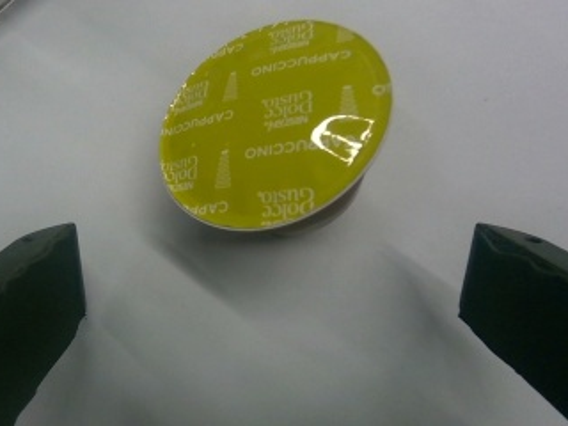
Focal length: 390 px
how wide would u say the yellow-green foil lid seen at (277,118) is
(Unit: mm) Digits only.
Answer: 52
